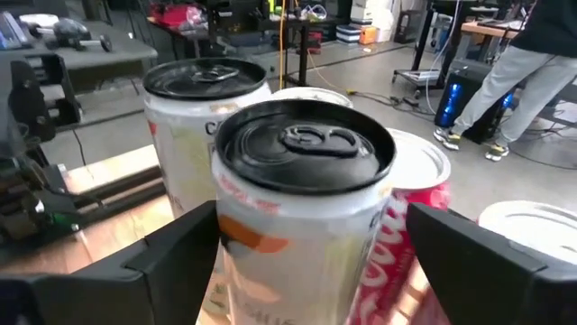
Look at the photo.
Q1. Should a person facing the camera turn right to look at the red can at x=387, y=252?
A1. no

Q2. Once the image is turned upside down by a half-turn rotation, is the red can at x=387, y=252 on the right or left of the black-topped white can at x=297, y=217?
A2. left

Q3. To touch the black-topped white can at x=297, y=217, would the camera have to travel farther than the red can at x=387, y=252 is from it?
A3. no

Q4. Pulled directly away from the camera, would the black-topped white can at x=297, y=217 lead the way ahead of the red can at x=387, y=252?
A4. no

